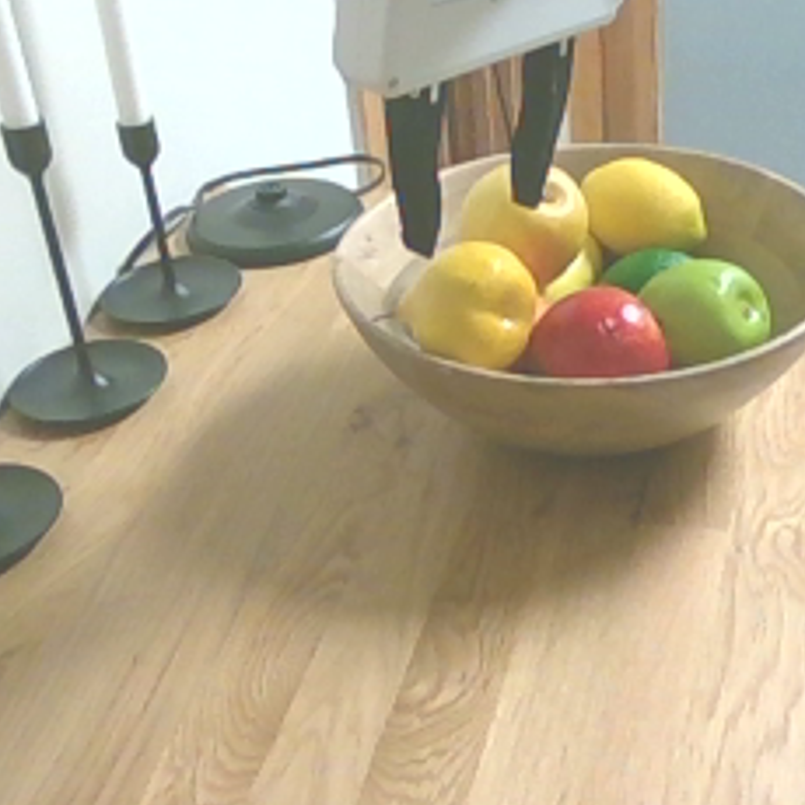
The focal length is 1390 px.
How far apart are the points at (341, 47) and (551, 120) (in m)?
0.163
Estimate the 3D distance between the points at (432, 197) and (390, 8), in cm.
11.6
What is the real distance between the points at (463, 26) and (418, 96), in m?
0.039
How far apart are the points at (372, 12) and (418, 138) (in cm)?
8.3
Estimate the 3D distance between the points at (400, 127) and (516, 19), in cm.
7.9
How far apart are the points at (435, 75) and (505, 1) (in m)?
0.052
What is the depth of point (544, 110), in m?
0.752
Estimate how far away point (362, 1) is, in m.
0.617
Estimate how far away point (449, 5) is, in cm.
64.3
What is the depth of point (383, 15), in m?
0.612
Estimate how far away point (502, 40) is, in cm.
68.5
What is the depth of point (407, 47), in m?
0.630
